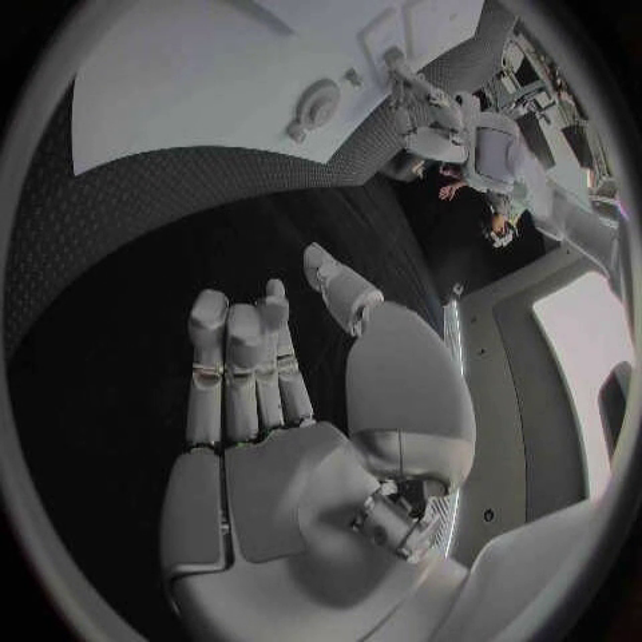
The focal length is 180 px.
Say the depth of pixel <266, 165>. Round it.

I'd say 22 centimeters.

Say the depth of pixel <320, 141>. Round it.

I'd say 24 centimeters.

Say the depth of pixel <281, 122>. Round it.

I'd say 16 centimeters.

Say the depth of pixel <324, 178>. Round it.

I'd say 40 centimeters.

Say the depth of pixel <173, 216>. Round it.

I'd say 16 centimeters.

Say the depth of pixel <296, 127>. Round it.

I'd say 17 centimeters.

